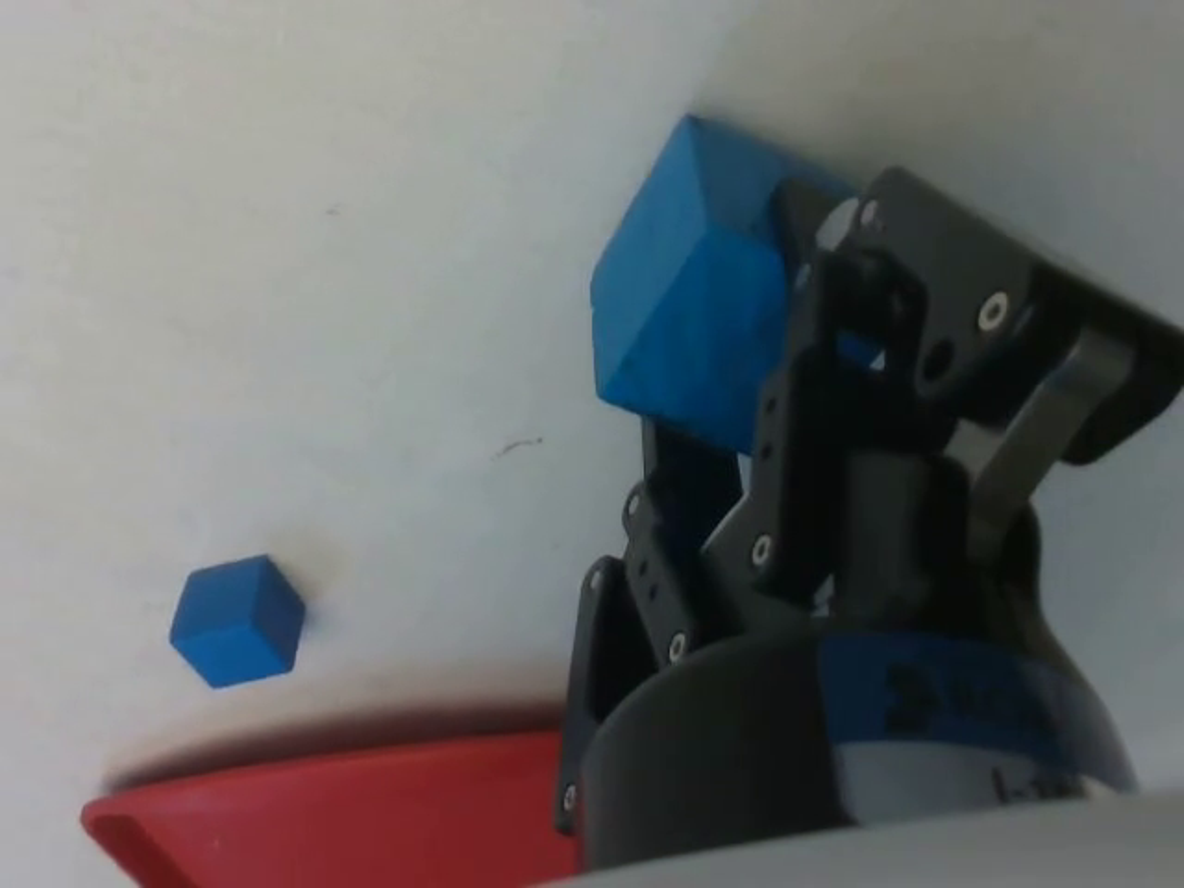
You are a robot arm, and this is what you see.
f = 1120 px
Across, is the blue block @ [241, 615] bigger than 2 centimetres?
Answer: yep
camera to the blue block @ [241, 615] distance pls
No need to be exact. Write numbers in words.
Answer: thirty-five centimetres
